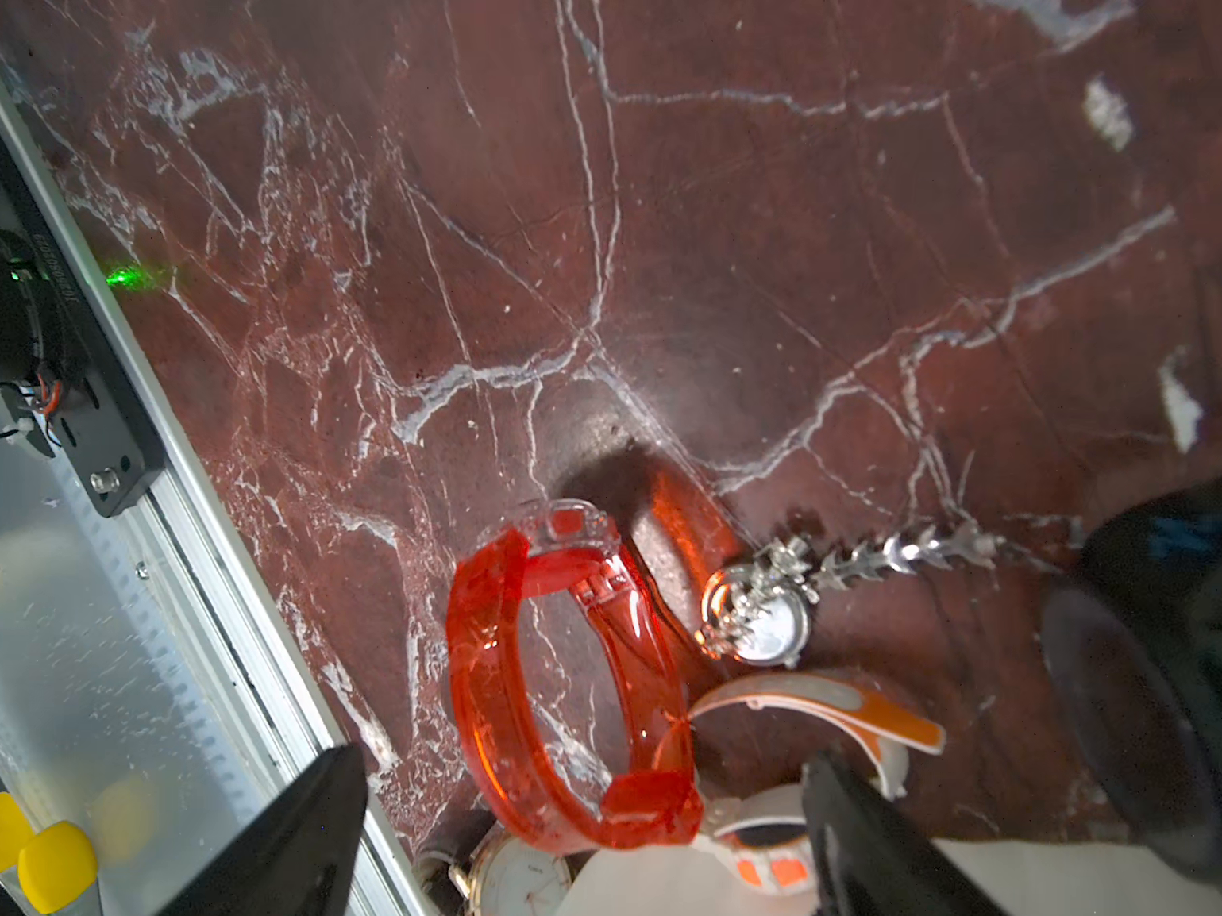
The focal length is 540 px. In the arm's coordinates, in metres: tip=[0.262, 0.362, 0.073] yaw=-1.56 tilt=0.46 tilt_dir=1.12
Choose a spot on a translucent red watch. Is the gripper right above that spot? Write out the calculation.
Translucent red watch: pixel (476, 660)
Going straight down, the gripper lands at: (671, 602)
Offset right in the picture ≈ -0.028 m
Offset up in the picture ≈ 0.007 m (measured parallel to the ground, though from here the point appears below the landing spot)
Picture right, in the arm's axes = (cos(yaw), sin(yaw)) = (cos(-1.56), sin(-1.56)) = (0.011, -1.000)
Picture up, in the arm's axes = (-sin(yaw), cos(yaw)) = (1.000, 0.011)
Move = offset right × picture right + offset up × picture up = -0.028 × (0.011, -1.000) + 0.007 × (1.000, 0.011) = (0.007, 0.028) m
Goal = tip + move = (0.262, 0.362) + (0.007, 0.028) = (0.269, 0.390) m
Distance to move = √(0.007² + 0.028²) = 0.029 m
Lined up (within 0.02 m)? 0.029 ≥ 0.02, so no
